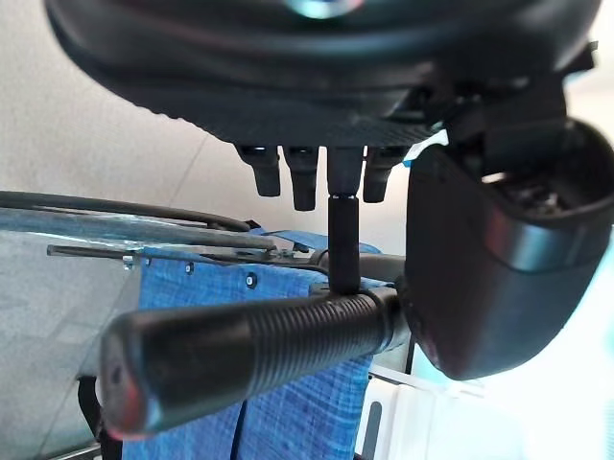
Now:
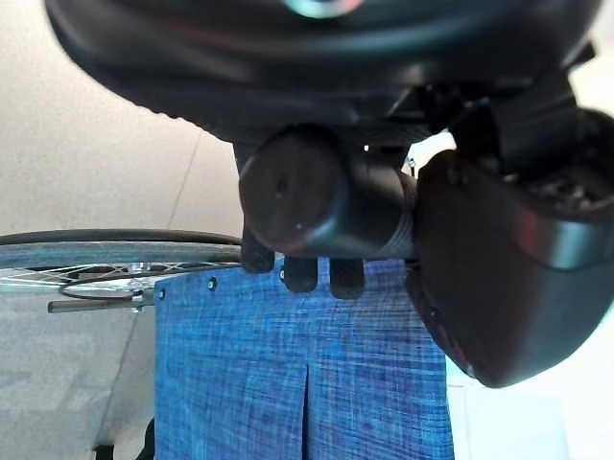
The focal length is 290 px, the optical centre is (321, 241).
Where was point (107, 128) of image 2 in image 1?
hidden
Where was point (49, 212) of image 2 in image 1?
[66, 156]
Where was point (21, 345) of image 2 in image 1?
[23, 275]
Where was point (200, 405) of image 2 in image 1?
hidden
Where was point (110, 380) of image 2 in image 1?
[100, 321]
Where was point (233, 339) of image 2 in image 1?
hidden
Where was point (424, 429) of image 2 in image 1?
out of view
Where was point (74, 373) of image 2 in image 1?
[68, 308]
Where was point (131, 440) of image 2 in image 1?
hidden
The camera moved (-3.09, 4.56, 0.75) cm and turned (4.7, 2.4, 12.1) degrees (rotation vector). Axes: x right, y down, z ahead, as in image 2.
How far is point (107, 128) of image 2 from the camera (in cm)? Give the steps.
Same point in image 1: hidden, so can't triangulate
Depth ≈ 60.1 cm
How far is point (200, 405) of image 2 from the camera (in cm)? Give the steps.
Same point in image 1: hidden, so can't triangulate
Depth ≈ 30.2 cm
